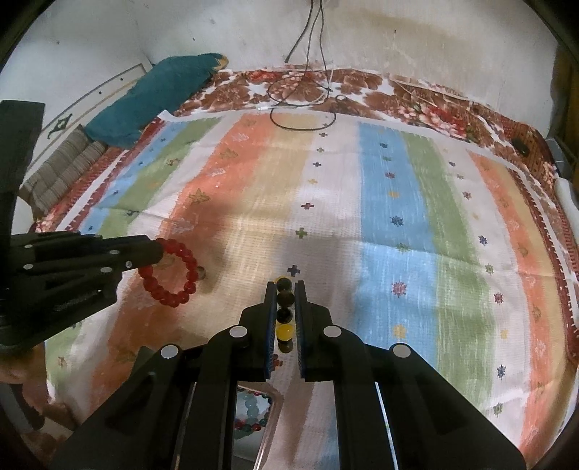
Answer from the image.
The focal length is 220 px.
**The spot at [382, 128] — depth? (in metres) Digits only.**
0.500

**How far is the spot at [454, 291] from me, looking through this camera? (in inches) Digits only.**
9.5

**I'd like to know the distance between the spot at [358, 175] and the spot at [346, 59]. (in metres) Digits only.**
0.657

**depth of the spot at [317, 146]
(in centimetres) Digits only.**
44.8

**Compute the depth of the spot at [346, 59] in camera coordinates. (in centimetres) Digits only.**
65.1

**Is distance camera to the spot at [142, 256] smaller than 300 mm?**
Yes.

